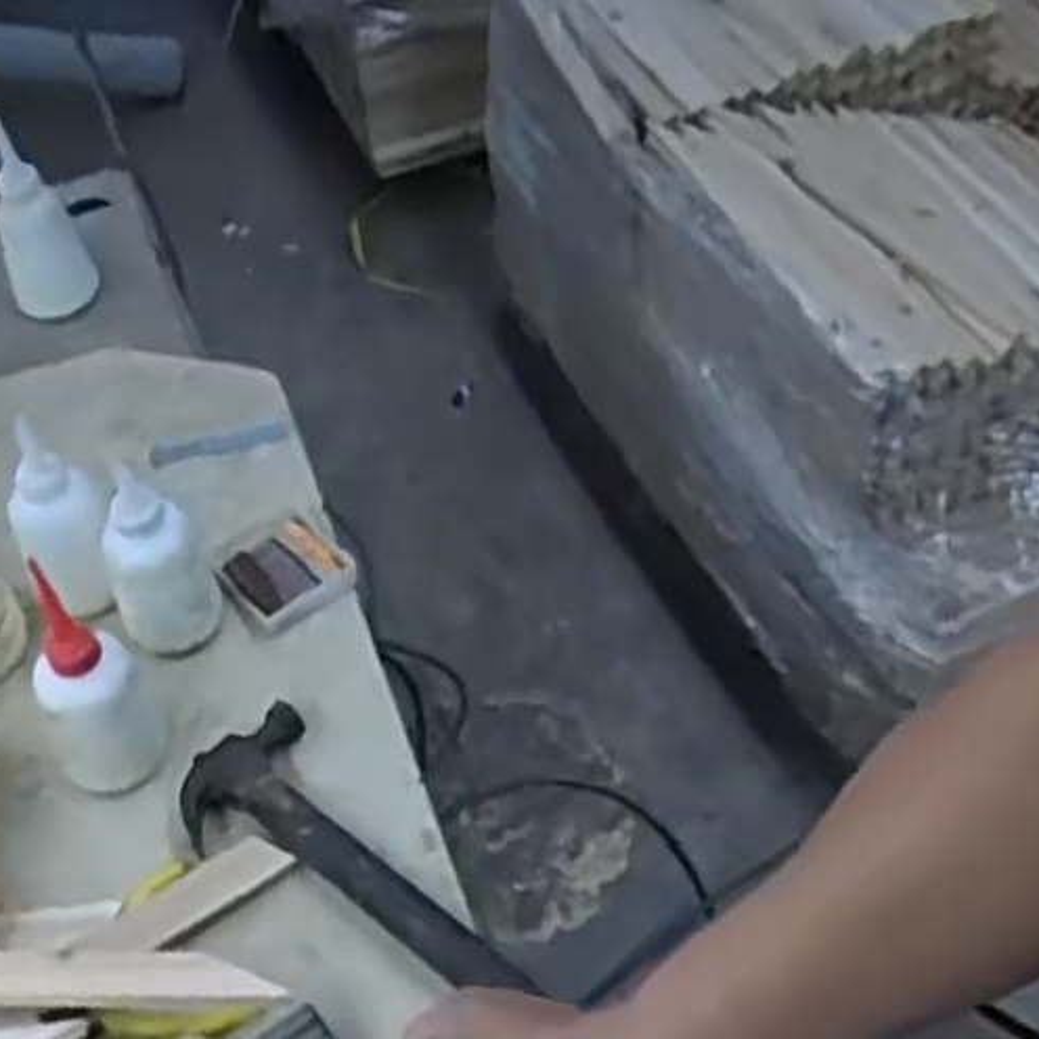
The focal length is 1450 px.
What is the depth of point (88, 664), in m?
0.78
